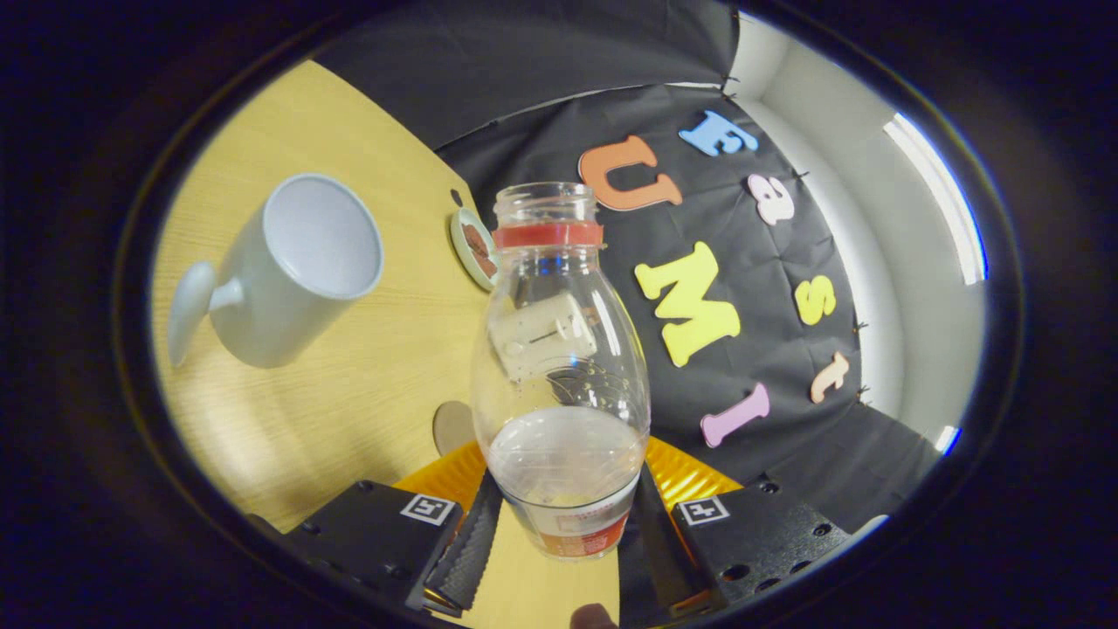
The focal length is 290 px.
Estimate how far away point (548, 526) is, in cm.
9.4
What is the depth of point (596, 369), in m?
0.087
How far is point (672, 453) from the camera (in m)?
0.111
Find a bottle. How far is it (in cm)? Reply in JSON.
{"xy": [561, 374], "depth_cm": 8.5}
